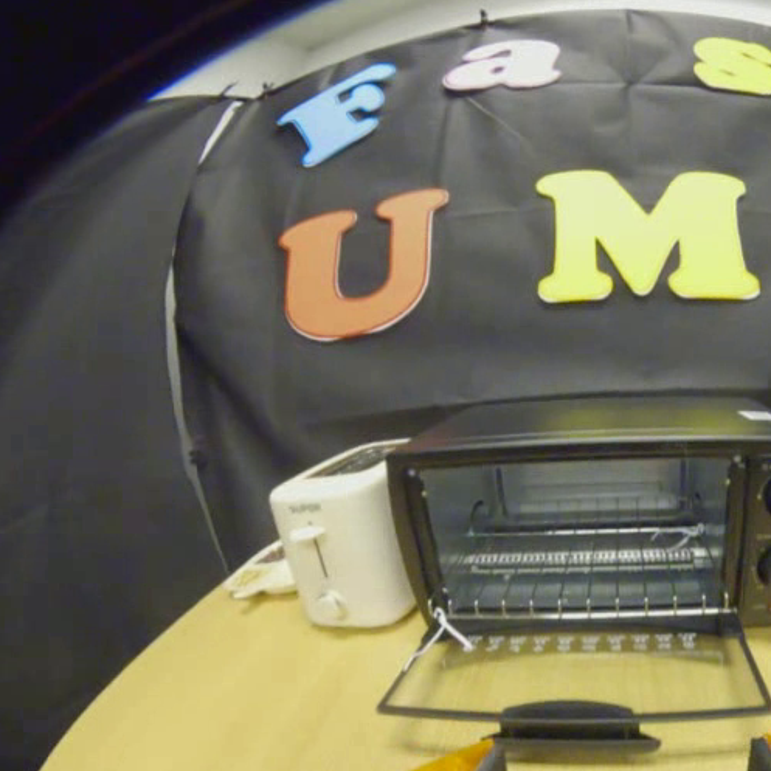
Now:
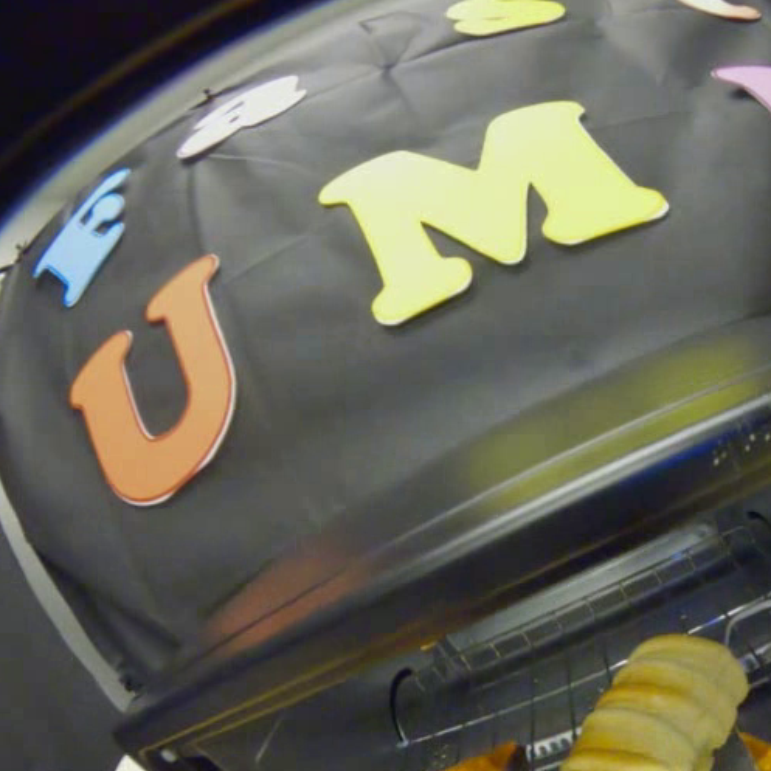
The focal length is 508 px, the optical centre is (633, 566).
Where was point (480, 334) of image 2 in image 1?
[598, 331]
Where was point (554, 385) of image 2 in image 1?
[626, 382]
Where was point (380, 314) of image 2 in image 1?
[542, 290]
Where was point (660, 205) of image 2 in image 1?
[753, 290]
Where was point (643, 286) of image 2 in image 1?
[712, 342]
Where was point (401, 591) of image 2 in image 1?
[572, 444]
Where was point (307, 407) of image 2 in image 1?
[467, 329]
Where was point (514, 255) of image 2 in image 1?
[643, 289]
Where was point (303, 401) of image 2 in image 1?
[466, 323]
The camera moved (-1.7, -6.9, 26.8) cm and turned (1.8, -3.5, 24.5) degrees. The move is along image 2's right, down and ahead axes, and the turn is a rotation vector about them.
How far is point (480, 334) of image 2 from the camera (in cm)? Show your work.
Match in image 1: (598, 331)
Lens distortion: too large to triangulate
Depth ~ 43.9 cm
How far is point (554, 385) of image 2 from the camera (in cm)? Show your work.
Match in image 1: (626, 382)
Lens distortion: too large to triangulate
Depth ~ 46.2 cm
